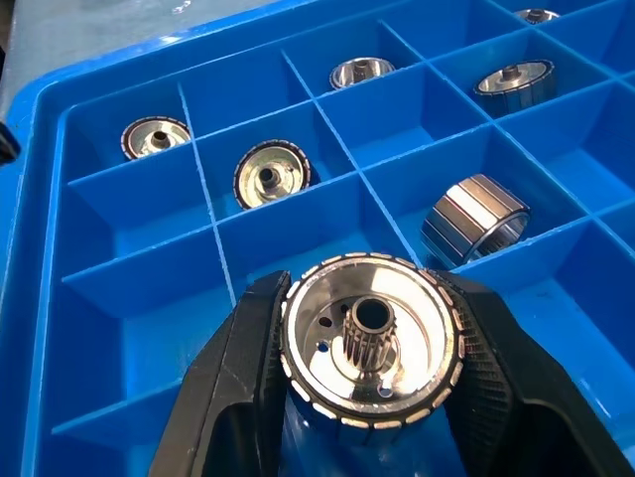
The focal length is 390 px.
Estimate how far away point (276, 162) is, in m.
0.164
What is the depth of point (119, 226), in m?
0.176
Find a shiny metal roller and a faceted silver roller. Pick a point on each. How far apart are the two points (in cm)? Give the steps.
Shiny metal roller: at (477, 219), depth ≈ 12.6 cm
Faceted silver roller: at (517, 86), depth ≈ 15.9 cm
Gap across the image ≈ 6.4 cm
Depth gap = 15.9 - 12.6 = 3.3 cm
Distance = sqrt(gap across the image^2 + depth gap^2) = sqrt(6.4^2 + 3.3^2) = 7.2 cm
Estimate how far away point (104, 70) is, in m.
0.174
